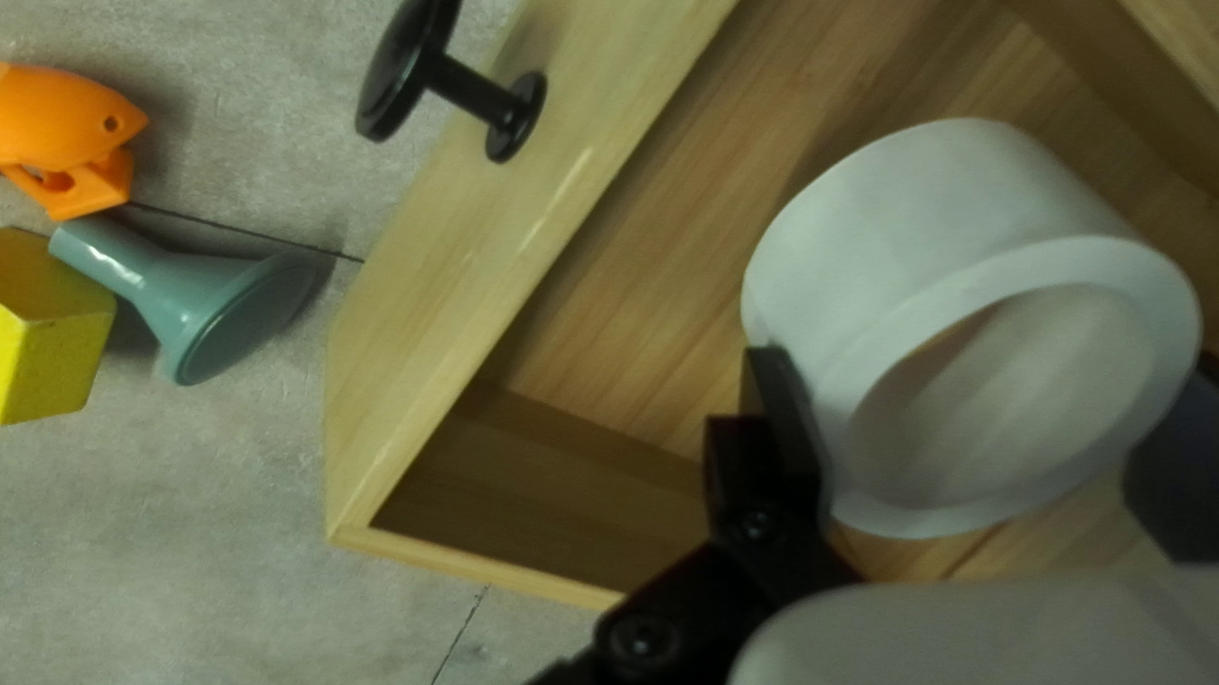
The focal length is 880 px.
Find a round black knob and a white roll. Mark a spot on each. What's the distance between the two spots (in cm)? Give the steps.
Round black knob: pixel (411, 58), depth ≈ 13.2 cm
White roll: pixel (899, 281), depth ≈ 13.3 cm
Difference in the image plane ≈ 8.0 cm
Depth difference = 13.3 − 13.2 = 0.1 cm
Total distance = √(difference in the image plane² + depth difference²) = √(8.0² + 0.1²) = 8.0 cm
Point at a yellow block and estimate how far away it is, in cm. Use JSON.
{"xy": [6, 336], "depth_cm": 23.5}
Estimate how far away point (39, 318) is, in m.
0.23
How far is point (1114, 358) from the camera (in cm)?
15.0
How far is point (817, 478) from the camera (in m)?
0.12
